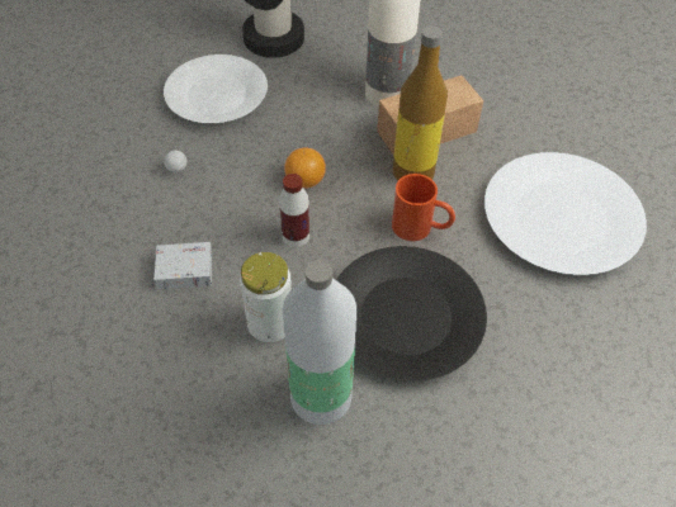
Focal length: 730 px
How far back from the lens is the spot at column 415, row 197 (metres)?
About 1.23 meters.
Give me the range from the camera to the mug at pixel column 417, row 217. I need it in metres.
Roughly 1.17 meters from the viewpoint.
Straight-line distance, the mug at pixel column 417, row 217 to the box at pixel column 183, row 265 (metres)?
The distance is about 0.38 meters.
